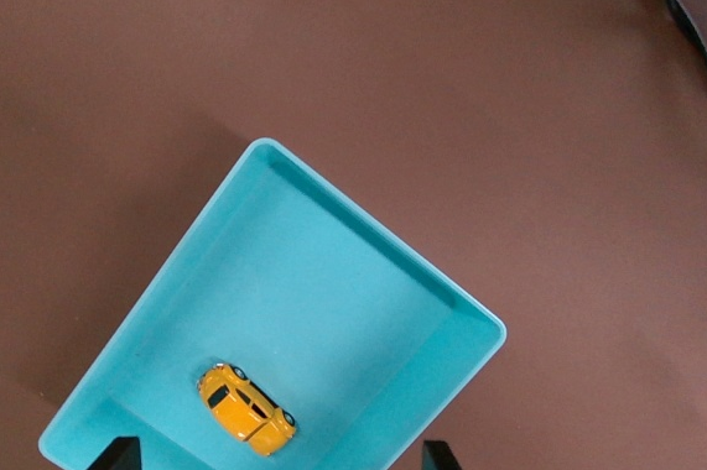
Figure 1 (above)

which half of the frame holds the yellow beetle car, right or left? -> left
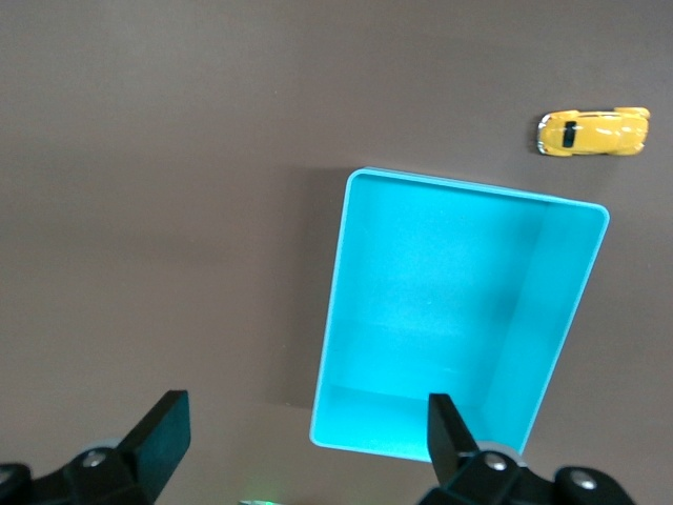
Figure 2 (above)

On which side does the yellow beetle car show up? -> right
